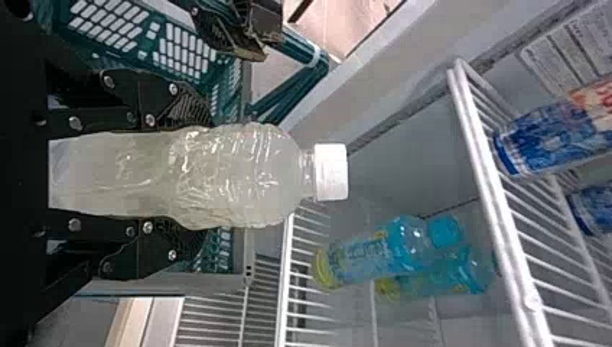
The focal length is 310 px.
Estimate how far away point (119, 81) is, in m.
0.121
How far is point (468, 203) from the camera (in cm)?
57.4
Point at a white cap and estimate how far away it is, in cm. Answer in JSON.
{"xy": [329, 152], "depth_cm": 16.3}
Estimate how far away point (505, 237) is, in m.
0.208
